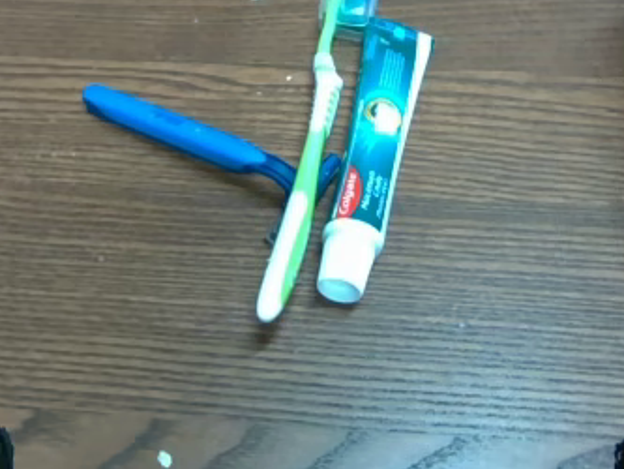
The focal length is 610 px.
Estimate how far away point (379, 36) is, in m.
0.263
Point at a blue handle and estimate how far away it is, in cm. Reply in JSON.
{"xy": [113, 105], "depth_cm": 24.7}
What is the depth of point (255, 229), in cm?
22.9
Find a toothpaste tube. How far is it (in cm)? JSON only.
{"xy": [396, 55], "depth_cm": 25.8}
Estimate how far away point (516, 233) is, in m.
0.229
